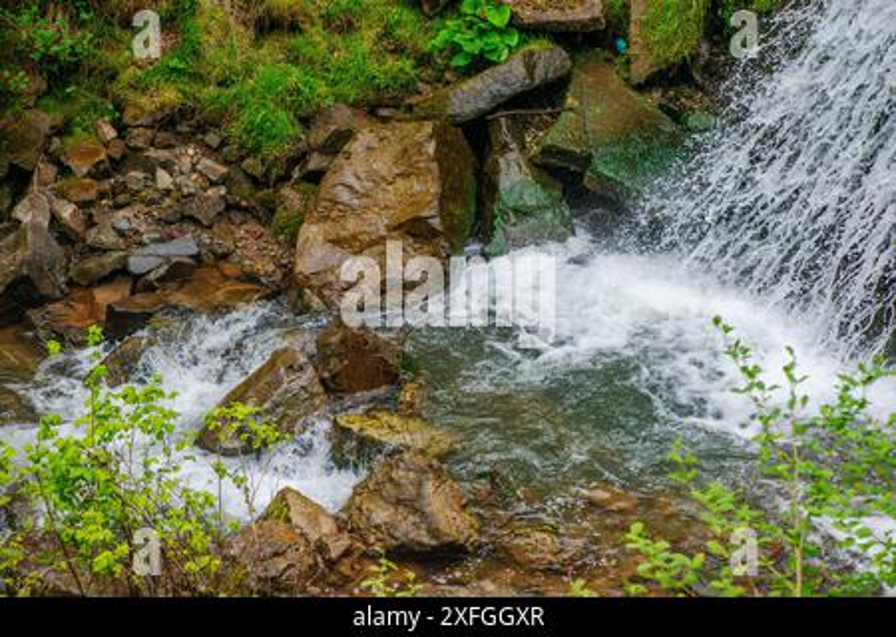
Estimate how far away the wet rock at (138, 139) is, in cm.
939.8
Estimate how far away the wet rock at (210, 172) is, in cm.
932.8
